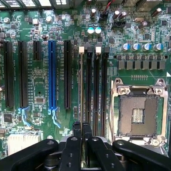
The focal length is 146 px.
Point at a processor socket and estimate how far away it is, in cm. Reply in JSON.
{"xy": [139, 113], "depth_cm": 19.6}
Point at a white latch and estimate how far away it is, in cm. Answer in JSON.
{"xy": [82, 50], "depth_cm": 17.8}
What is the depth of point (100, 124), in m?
0.20
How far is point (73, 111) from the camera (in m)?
0.20
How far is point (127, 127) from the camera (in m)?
0.20
